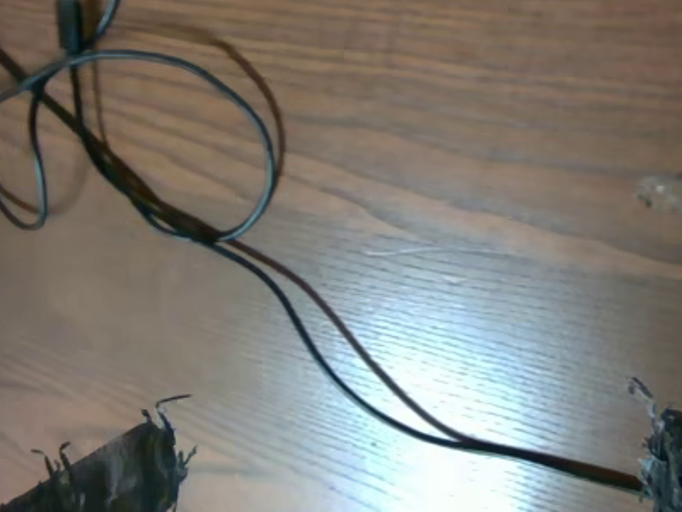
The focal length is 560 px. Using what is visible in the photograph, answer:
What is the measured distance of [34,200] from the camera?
16.14 inches

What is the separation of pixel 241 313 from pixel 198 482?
0.468ft

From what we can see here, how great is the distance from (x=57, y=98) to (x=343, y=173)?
0.209 m

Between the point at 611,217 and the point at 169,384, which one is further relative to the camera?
the point at 169,384

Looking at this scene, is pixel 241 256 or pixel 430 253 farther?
pixel 241 256

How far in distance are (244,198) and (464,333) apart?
0.490ft

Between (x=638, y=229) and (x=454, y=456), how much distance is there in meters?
0.160

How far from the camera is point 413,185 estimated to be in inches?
11.24

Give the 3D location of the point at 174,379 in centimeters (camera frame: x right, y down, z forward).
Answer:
(-11.3, 8.5, 39.0)

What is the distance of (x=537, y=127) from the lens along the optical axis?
25.3 centimetres

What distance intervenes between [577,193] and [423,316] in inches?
4.02

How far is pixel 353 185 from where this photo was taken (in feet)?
0.987

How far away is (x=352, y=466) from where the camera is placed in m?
0.341

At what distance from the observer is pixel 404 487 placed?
1.075ft

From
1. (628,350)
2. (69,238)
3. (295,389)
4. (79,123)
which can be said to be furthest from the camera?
(69,238)

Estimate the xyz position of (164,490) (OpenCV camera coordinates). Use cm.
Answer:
(-3.0, 4.1, 9.8)

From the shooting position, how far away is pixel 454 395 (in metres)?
0.300

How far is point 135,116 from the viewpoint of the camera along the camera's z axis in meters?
0.355

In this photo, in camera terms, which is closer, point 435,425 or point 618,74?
point 618,74

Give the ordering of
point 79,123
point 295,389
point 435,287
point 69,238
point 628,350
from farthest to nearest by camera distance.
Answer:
point 69,238 → point 79,123 → point 295,389 → point 435,287 → point 628,350

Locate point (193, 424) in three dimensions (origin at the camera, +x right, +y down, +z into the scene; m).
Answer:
(-0.101, 0.117, 0.392)

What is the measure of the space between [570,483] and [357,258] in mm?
168

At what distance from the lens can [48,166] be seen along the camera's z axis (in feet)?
1.302
